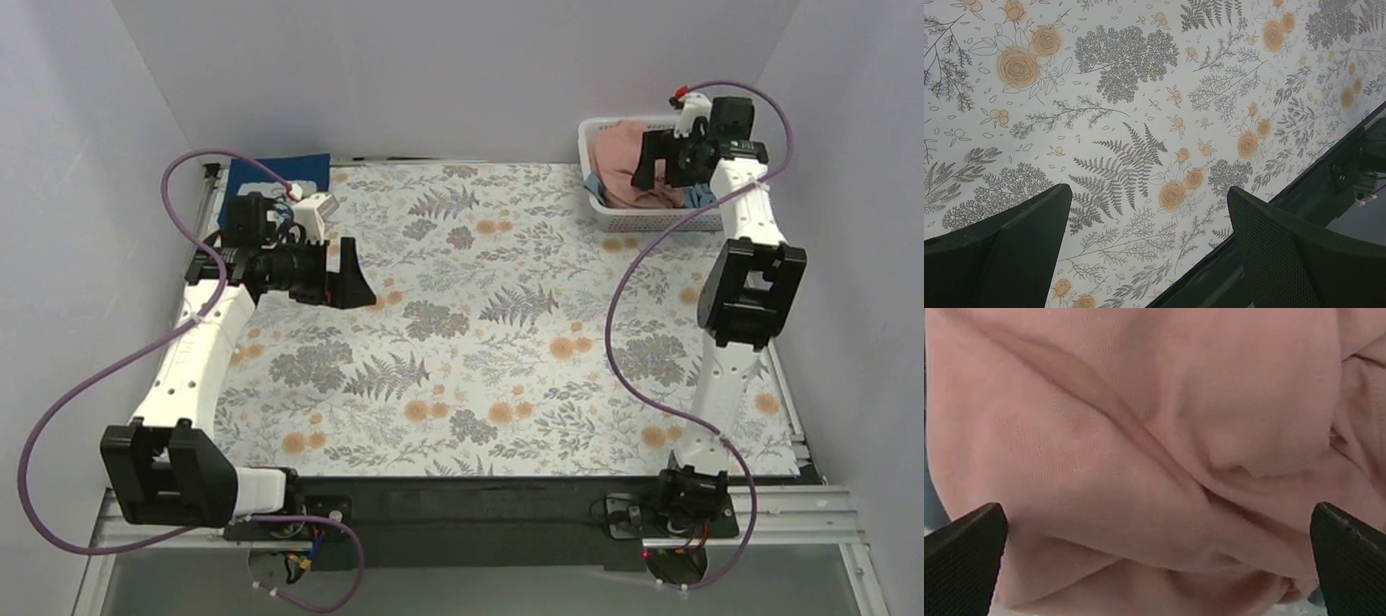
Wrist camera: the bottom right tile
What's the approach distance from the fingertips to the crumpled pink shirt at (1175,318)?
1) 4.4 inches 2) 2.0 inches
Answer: 2
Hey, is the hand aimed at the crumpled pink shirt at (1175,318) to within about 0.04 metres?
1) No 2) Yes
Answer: 2
